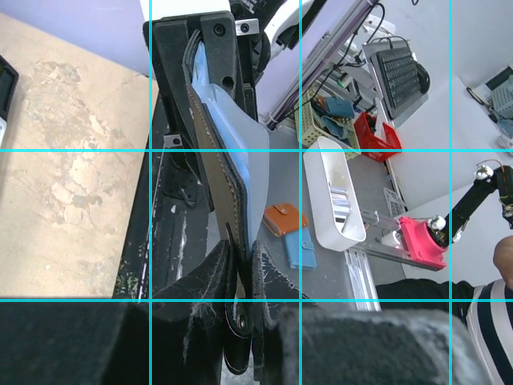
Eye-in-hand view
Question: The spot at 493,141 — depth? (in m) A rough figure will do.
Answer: 2.4 meters

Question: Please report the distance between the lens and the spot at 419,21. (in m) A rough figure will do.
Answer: 2.3 meters

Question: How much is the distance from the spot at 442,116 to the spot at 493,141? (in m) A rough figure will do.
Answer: 0.6 meters

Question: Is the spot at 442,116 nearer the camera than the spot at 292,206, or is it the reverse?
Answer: The spot at 292,206

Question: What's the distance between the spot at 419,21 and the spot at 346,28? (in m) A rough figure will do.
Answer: 2.1 meters

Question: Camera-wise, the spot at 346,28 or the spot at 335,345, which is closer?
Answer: The spot at 335,345

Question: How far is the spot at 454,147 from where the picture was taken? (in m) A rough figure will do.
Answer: 2.7 meters

